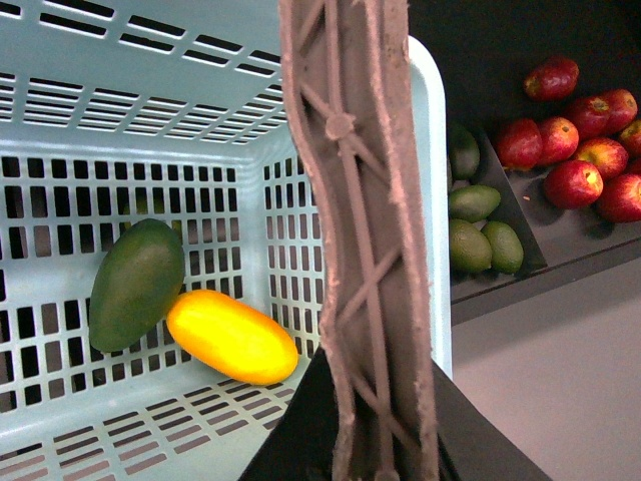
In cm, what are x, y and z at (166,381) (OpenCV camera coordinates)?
(-12.1, 10.7, 31.4)

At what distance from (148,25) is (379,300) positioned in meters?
0.170

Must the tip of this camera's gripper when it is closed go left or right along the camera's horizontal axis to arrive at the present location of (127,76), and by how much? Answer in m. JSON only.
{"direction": "left", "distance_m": 0.109}

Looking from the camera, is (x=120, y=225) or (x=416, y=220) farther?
(x=120, y=225)

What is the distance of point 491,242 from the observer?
0.562 metres

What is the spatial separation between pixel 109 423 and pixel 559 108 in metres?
0.819

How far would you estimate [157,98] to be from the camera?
0.773 ft

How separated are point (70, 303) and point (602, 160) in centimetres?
78.1

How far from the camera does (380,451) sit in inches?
2.57

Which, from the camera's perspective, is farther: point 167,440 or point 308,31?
point 167,440

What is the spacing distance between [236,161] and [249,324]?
0.469 ft

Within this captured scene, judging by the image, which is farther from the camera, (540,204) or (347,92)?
(540,204)

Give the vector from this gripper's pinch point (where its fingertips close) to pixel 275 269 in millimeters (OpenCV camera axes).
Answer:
(-49, 2, 245)

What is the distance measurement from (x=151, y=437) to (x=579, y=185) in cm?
66.8

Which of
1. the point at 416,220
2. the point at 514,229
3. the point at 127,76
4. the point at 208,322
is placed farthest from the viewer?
the point at 514,229

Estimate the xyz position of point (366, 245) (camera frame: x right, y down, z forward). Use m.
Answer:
(0.008, 0.000, 0.068)

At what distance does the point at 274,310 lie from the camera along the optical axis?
35.7 centimetres

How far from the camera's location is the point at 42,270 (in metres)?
0.274

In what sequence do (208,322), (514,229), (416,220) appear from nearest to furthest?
(416,220) < (208,322) < (514,229)

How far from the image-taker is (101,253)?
29.2 cm

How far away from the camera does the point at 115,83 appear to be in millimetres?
208

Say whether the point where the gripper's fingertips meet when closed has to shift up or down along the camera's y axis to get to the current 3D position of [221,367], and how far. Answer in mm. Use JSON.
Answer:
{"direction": "down", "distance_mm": 73}

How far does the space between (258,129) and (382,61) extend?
0.259m

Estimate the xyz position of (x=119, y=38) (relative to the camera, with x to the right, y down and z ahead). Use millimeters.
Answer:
(-87, -90, 171)

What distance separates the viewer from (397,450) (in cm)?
6.5

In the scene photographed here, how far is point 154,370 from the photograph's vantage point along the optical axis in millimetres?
316

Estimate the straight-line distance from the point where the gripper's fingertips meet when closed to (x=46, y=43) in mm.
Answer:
177
